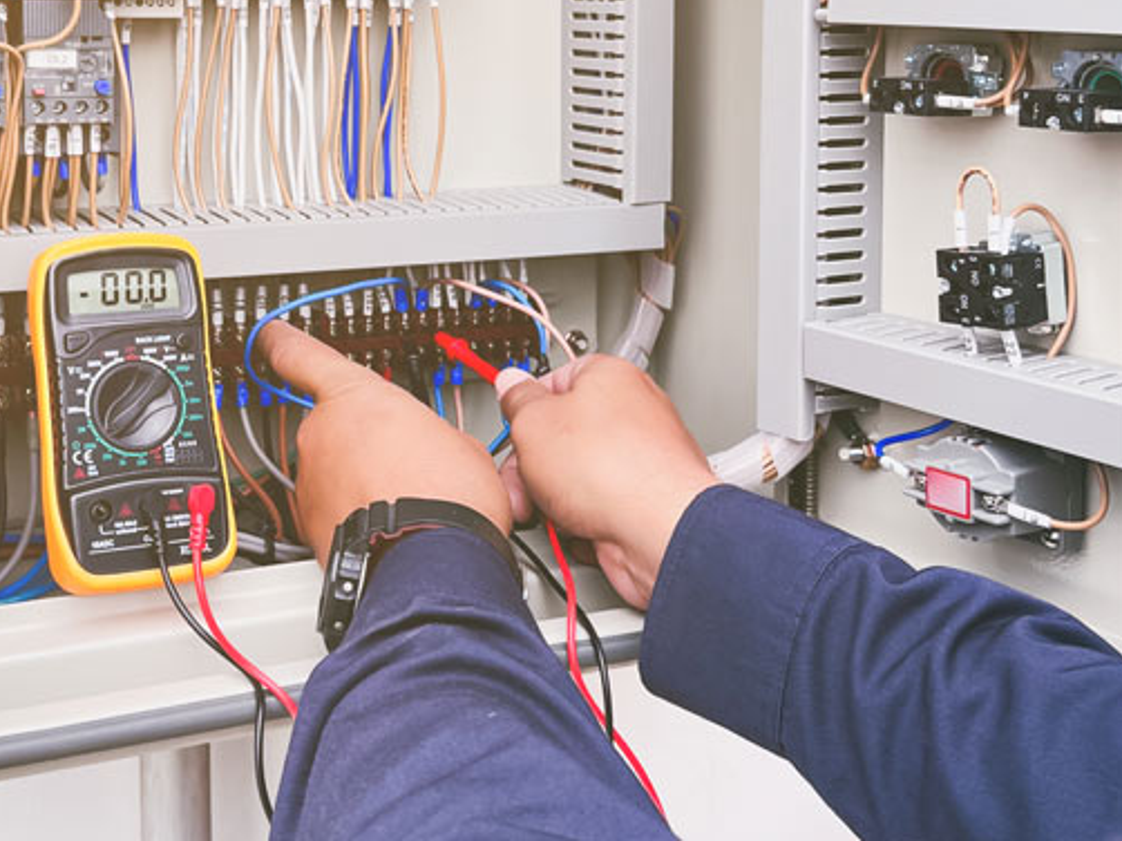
Input: Can you estimate how wide the yellow digital multimeter at pixel (124,408) actually is (metres)? Just the number.
Output: 0.072
Input: How far away does the yellow digital multimeter at pixel (124,408) sit from the point where this was shot (metres)? Just the number.
Output: 1.043
Input: The yellow digital multimeter at pixel (124,408), length end to end (metres)? Just the number.
Output: 0.145
